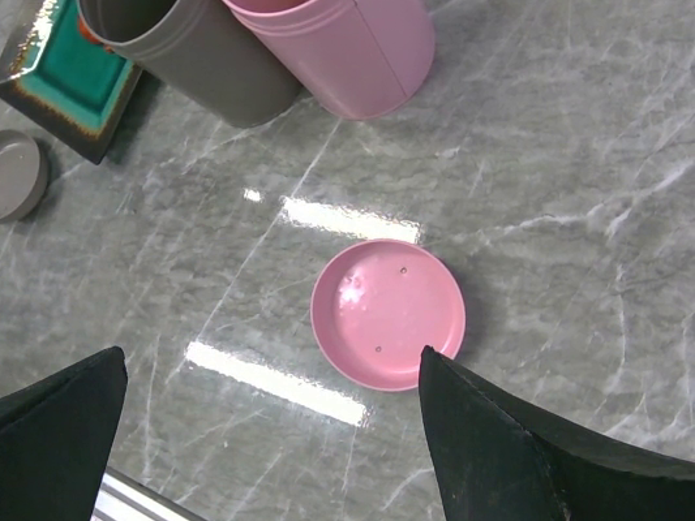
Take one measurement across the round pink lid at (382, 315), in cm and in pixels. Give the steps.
Real size ≈ 11.2 cm
Opposite edges: (326, 359), (446, 267)
Apparent size = √((446 - 326)² + (359 - 267)²) = 151 px
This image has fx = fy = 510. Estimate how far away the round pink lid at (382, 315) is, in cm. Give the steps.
Depth = focal length · real size / apparent size = 510 · 11.2 / 151 = 37.8 cm
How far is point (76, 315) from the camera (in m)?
0.544
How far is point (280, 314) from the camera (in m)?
0.439
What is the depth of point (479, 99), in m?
0.377
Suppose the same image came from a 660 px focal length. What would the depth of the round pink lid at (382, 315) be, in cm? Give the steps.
Depth = focal length · real size / apparent size = 660 · 11.2 / 151 = 49.0 cm
